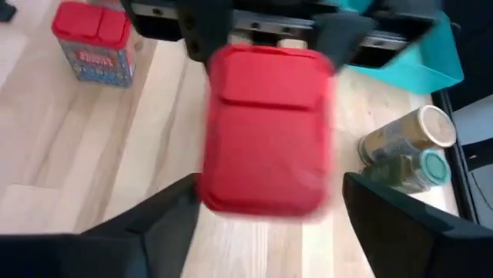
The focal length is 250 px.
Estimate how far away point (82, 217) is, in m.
0.257
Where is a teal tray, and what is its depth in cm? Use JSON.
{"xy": [424, 70], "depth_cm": 43.9}
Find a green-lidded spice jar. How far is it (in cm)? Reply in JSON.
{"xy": [414, 173], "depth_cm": 29.5}
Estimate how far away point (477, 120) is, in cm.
197.7
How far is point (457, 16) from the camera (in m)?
1.189
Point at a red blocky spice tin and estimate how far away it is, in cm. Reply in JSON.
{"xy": [264, 176], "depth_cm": 8.5}
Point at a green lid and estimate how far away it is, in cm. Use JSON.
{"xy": [434, 164], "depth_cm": 29.1}
